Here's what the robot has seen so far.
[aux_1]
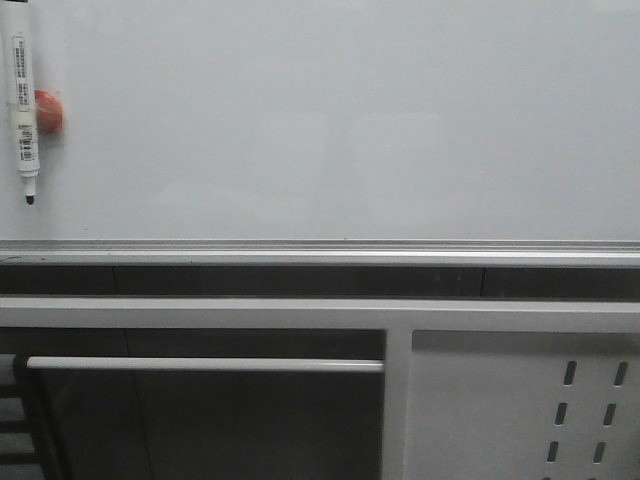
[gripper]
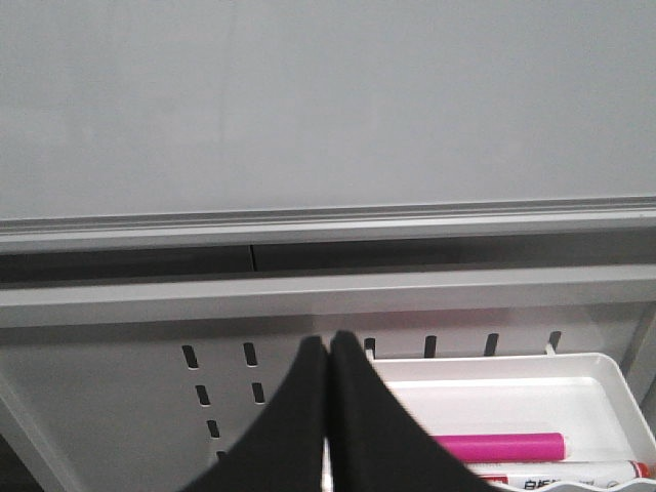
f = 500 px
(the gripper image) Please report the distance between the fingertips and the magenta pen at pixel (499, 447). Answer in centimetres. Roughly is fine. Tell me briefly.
roughly 23 cm
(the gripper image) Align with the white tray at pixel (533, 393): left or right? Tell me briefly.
From what I can see, right.
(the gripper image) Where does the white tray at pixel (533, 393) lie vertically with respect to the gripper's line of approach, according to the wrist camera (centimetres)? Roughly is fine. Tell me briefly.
That's 14 cm down, gripper frame.
